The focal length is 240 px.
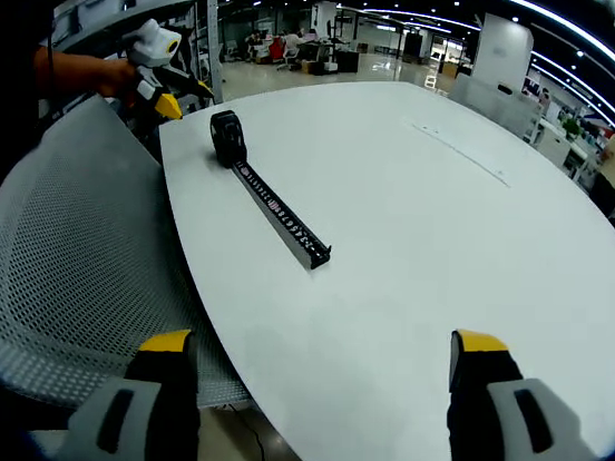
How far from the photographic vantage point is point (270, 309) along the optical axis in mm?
213

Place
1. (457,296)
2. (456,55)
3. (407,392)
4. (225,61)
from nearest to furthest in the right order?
(407,392) < (457,296) < (456,55) < (225,61)

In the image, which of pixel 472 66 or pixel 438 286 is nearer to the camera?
pixel 438 286

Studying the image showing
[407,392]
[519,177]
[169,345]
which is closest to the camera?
[169,345]

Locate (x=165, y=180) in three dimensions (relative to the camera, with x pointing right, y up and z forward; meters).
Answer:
(-0.275, 0.092, 0.388)

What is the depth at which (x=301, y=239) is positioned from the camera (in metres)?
0.256

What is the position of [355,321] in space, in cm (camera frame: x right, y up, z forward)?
(4.4, -8.5, 20.5)

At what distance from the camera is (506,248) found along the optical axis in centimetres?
25.5

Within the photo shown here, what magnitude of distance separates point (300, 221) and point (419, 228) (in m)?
0.154

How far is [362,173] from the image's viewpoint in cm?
36.1

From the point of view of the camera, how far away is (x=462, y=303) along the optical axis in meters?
0.209

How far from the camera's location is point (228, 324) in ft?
0.657

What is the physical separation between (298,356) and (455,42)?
22.154 feet

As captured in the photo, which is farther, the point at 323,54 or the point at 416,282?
the point at 323,54

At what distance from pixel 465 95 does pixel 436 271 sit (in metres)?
1.108

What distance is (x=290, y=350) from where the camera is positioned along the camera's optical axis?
187 mm

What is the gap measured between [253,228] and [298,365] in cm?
16.6

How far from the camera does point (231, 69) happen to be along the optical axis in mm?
4374

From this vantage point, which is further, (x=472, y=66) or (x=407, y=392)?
(x=472, y=66)

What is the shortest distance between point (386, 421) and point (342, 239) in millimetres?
199

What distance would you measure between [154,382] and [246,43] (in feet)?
22.695

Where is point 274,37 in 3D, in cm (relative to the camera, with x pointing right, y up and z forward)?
(-84.6, 435.1, 397.1)

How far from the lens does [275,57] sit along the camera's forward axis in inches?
160.58
